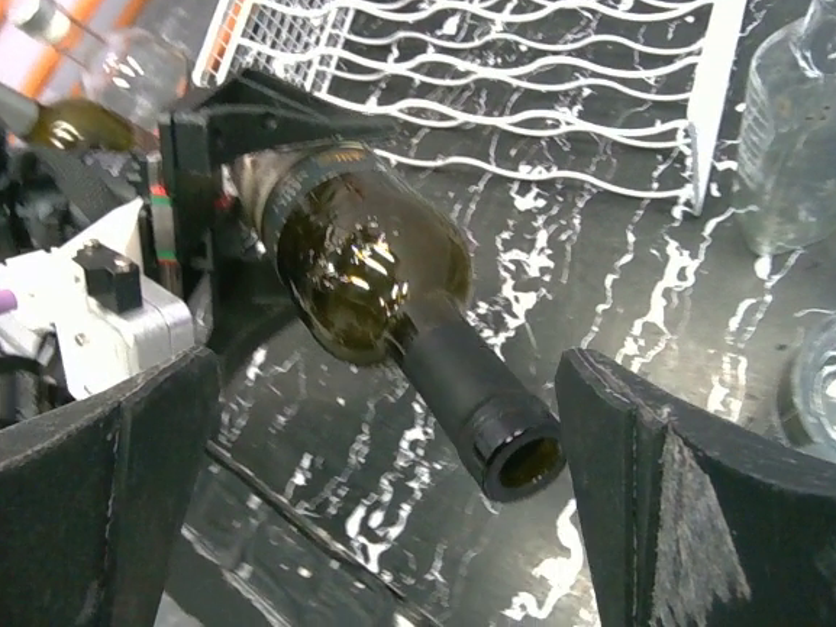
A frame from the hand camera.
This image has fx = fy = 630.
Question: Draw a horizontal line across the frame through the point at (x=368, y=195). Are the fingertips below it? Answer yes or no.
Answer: Yes.

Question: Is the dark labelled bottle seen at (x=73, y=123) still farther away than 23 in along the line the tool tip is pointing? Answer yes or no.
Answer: No.

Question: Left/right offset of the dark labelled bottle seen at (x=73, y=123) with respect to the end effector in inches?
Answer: Left: 9.3 in.

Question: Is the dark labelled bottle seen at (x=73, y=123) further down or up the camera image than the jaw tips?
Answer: Up.

